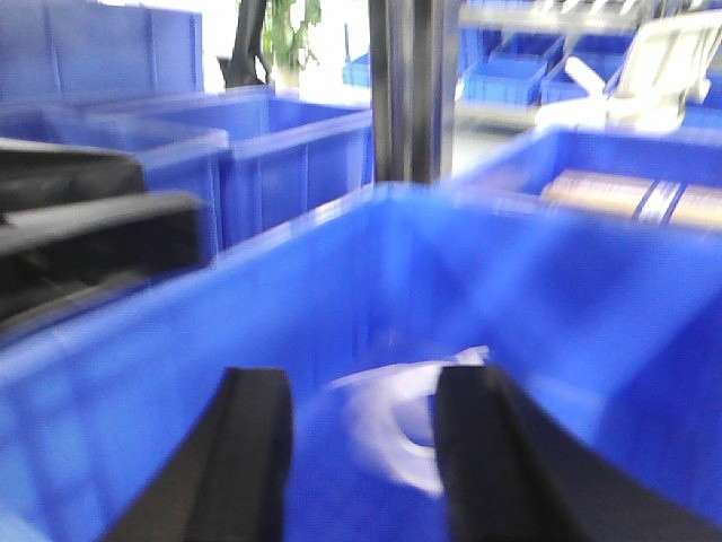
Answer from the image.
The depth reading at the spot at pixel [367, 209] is 51.6 cm.
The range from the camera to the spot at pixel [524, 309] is 50.5 cm.
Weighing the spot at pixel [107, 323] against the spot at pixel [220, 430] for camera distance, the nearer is the spot at pixel [220, 430].
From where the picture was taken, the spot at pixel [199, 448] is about 8.7 cm away.
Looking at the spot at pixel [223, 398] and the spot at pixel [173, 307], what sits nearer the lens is the spot at pixel [223, 398].
